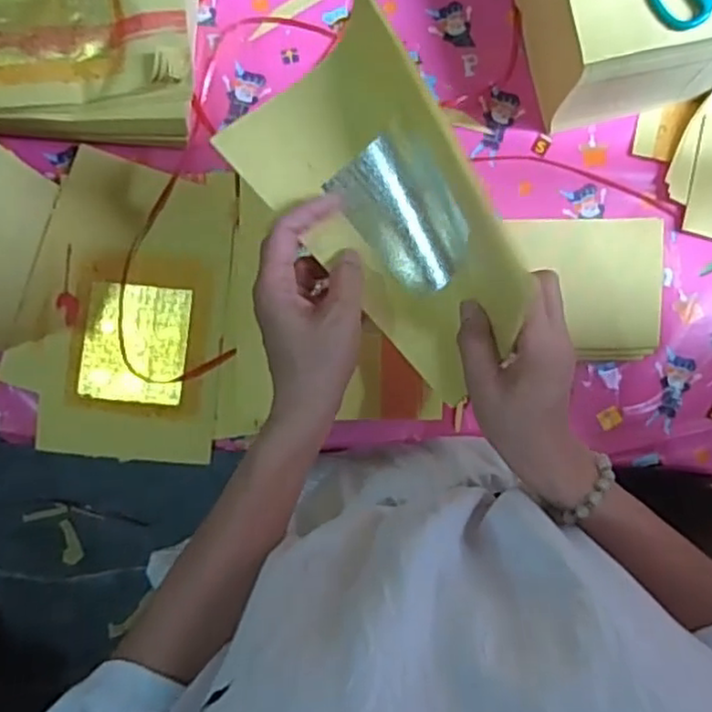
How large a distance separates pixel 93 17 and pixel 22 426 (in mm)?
370

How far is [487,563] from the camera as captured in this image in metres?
0.366

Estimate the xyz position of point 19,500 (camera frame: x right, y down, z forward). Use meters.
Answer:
(-0.655, 0.280, 1.424)

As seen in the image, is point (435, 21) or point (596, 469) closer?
point (596, 469)

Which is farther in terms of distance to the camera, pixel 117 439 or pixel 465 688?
pixel 117 439

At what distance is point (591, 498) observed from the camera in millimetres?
405

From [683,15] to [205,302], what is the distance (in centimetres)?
47.3

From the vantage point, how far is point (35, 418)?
659mm

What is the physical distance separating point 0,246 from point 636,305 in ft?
1.781

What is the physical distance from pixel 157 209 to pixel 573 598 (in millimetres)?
518

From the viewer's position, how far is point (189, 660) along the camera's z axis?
0.367 metres

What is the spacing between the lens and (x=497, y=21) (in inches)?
25.12

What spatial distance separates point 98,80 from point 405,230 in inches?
12.12

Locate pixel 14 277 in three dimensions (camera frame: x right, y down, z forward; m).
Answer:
(-0.296, -0.071, 0.621)

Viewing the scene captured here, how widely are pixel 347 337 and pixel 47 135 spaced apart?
0.370 metres

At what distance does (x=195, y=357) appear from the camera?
0.656 meters

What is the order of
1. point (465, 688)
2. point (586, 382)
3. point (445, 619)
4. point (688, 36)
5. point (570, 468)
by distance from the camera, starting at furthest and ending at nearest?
1. point (586, 382)
2. point (688, 36)
3. point (570, 468)
4. point (445, 619)
5. point (465, 688)

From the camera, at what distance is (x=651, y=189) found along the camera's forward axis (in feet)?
2.040

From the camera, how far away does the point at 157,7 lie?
21.44 inches

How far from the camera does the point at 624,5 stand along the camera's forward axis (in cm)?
47.0

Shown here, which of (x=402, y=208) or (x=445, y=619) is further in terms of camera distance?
(x=402, y=208)

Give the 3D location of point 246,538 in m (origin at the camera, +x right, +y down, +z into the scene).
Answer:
(-0.058, 0.100, 0.389)

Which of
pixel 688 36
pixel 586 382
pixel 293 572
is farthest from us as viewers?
pixel 586 382
